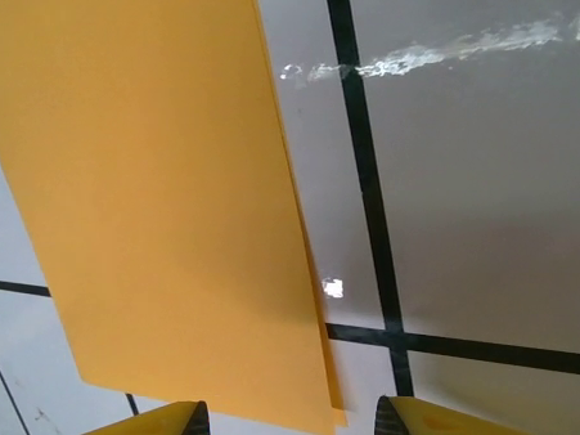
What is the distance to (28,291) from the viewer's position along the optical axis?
17.7 cm

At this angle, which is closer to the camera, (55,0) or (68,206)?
(55,0)

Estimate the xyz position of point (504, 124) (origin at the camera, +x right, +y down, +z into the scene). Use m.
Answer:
(0.031, -0.013, 0.074)

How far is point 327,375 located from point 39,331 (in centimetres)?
12.6

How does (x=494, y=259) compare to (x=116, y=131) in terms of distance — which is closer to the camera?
(x=494, y=259)

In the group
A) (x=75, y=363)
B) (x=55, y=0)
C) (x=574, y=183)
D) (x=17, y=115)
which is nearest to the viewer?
(x=574, y=183)

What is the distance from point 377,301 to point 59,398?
0.160 m

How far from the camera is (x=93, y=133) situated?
125mm

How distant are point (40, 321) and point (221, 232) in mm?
107

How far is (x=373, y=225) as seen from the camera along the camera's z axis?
92mm

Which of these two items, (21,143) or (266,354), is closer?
(266,354)

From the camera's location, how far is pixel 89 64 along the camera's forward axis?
0.117m

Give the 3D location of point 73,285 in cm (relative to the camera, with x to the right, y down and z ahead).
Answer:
(-6.8, 2.1, 15.8)

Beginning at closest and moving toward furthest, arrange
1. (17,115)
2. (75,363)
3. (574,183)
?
1. (574,183)
2. (17,115)
3. (75,363)

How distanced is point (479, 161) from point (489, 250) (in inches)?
0.58

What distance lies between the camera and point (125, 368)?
0.526 feet

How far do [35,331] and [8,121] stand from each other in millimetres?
84

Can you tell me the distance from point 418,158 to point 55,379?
0.570 feet

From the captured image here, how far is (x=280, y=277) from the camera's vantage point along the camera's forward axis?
0.108 metres

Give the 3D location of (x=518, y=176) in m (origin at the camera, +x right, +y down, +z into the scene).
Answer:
(0.034, -0.006, 0.075)

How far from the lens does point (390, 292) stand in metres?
0.095

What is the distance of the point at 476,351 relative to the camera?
89 mm

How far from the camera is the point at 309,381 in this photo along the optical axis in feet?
0.379
